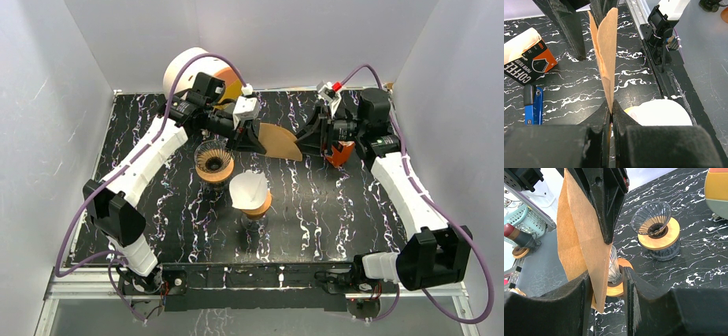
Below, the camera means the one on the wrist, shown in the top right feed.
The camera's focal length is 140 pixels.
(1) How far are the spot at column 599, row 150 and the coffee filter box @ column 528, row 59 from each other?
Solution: 416 mm
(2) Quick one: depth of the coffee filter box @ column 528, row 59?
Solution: 383 mm
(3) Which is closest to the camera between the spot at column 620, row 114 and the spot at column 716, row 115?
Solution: the spot at column 620, row 114
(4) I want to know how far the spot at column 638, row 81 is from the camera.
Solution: 483 mm
